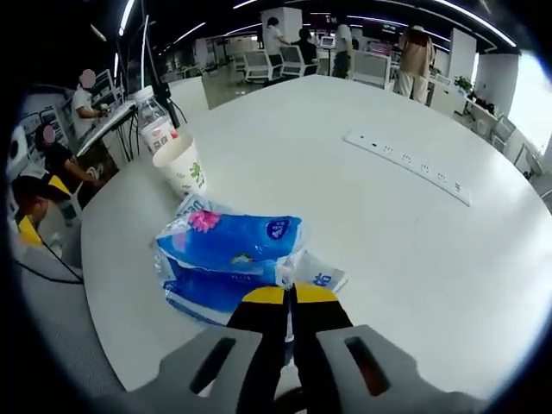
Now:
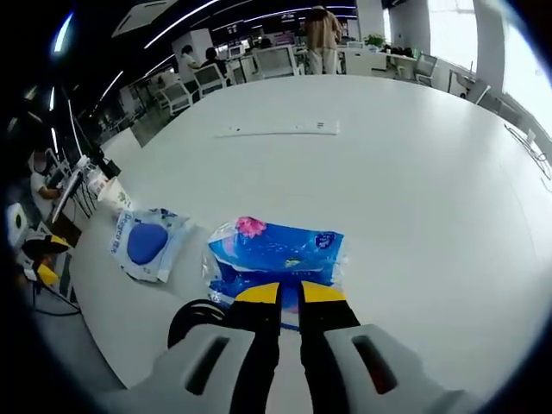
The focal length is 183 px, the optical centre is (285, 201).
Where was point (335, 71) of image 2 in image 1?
[422, 100]
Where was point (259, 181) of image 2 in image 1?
[415, 242]
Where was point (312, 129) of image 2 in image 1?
[451, 190]
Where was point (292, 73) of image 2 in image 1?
[383, 86]
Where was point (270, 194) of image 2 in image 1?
[426, 266]
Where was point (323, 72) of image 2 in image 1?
[411, 96]
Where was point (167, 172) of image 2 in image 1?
[270, 159]
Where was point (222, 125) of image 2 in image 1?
[345, 125]
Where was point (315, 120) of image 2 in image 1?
[450, 176]
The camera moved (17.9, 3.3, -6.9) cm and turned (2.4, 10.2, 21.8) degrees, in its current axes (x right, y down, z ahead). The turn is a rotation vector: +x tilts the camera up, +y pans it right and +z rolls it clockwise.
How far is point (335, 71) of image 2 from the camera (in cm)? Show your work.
In image 1: (422, 100)
Lens distortion: too large to triangulate
Depth ≈ 202.0 cm
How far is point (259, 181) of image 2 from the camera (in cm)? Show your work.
In image 1: (415, 242)
Lens distortion: too large to triangulate
Depth ≈ 27.9 cm
